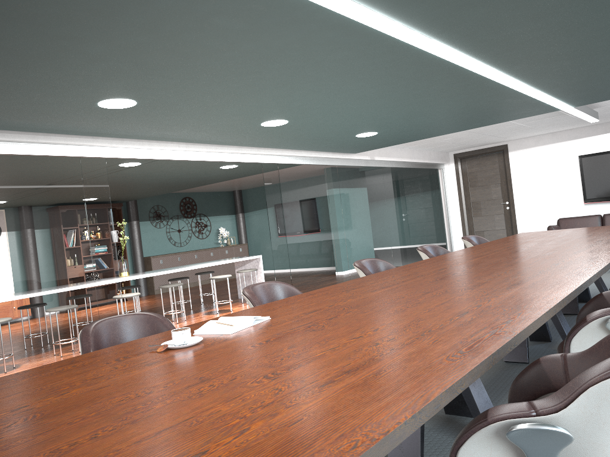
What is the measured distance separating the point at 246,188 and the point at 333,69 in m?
10.5

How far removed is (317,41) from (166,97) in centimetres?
124

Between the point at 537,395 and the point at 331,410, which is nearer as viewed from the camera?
the point at 331,410

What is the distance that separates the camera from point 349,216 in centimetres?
758

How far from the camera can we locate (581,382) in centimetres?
104

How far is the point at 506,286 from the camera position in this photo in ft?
7.62

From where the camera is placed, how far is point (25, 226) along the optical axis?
405 cm

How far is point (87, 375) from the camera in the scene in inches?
61.8

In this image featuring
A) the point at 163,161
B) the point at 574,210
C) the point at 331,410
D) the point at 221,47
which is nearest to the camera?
the point at 331,410

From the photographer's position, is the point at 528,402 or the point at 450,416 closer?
the point at 528,402

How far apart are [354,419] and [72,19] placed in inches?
78.8

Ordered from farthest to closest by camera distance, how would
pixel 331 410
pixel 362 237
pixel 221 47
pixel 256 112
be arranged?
pixel 362 237 → pixel 256 112 → pixel 221 47 → pixel 331 410

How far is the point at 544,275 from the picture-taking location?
2.51m

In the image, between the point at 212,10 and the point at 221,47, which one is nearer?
the point at 212,10

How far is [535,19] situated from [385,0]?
1.01 m

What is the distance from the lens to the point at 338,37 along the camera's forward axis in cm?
275

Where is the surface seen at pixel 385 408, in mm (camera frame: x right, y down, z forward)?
(155, 346, 1014)

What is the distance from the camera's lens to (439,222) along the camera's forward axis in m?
9.95

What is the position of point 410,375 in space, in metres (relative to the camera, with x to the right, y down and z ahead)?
(0.24, 0.34, 1.20)

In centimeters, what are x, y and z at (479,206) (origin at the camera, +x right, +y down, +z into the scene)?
(335, -42, 1013)

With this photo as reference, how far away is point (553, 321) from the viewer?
358cm

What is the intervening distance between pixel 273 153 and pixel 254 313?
4.06m

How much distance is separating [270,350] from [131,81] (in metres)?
2.11
